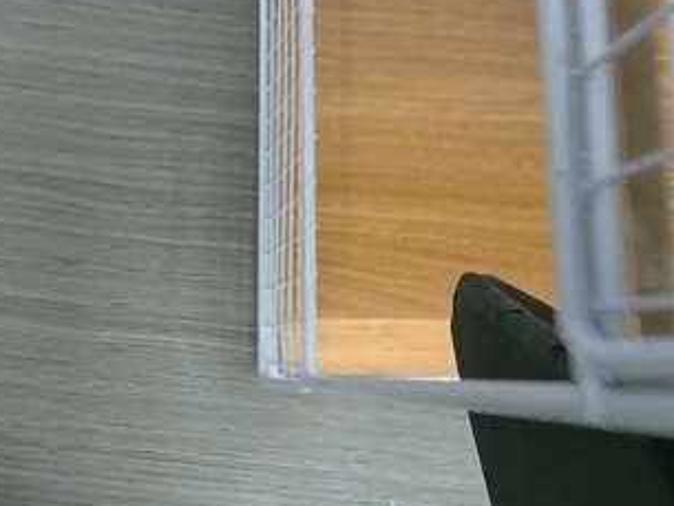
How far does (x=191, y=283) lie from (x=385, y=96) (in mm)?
102

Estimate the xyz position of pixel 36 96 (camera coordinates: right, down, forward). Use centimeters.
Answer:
(-11.3, -5.9, 31.2)

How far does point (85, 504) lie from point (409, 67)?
0.20m

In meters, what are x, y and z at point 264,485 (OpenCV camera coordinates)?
(-0.027, 0.082, 0.315)

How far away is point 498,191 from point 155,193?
0.422 feet

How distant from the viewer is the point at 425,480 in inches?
12.94

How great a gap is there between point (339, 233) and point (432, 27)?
0.295ft

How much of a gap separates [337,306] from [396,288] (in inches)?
0.91

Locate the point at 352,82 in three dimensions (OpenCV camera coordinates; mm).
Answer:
(5, -65, 330)

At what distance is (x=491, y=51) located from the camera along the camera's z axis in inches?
13.54

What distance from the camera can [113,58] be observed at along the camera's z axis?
320 mm

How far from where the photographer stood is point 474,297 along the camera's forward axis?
0.15m

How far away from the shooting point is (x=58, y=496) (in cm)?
29.9

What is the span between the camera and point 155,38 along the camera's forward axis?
325 mm

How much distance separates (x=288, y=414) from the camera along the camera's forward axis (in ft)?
1.05

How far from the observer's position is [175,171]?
32.1 cm

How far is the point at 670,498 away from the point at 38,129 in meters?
0.27

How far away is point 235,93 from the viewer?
329mm
